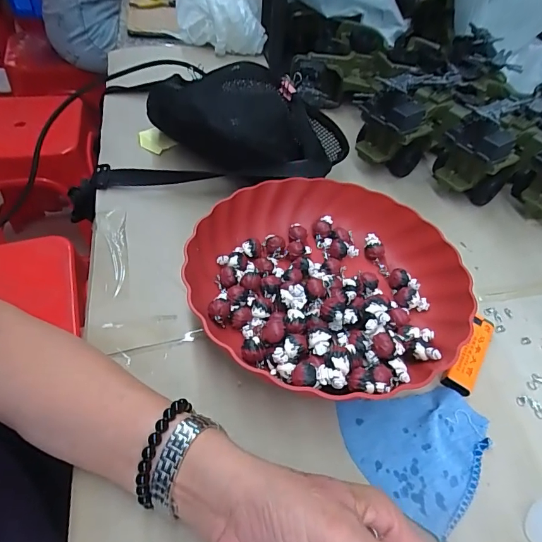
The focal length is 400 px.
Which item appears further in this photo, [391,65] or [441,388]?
[391,65]

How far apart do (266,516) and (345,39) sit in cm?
66.5

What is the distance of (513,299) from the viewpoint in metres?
0.404

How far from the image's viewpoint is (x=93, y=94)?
1.071 metres

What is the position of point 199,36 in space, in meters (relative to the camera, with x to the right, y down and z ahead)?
(-0.123, -0.400, 0.680)

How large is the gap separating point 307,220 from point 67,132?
29.58 inches

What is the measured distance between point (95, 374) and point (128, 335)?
0.253ft

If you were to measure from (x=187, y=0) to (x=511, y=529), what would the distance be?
803 mm

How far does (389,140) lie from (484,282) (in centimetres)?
20.5

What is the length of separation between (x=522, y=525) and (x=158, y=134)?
0.531 meters

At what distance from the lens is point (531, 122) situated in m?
0.511

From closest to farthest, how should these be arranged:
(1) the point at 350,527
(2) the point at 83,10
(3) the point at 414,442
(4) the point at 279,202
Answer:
(1) the point at 350,527, (3) the point at 414,442, (4) the point at 279,202, (2) the point at 83,10

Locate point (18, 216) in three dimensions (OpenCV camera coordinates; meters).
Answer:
(-0.855, -0.185, 1.347)

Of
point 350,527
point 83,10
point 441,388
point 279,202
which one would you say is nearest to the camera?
point 350,527

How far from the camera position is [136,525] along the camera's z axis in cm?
25.7

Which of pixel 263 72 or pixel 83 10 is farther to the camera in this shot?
pixel 83 10

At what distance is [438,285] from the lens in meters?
0.377

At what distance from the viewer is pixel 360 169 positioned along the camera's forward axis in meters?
0.515

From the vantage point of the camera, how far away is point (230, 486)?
212 millimetres

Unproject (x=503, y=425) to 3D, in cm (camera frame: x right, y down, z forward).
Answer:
(18.5, 12.3, 31.8)

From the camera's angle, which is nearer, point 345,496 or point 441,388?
point 345,496

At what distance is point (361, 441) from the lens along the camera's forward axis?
29.6 centimetres

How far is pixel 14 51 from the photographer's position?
123.1cm
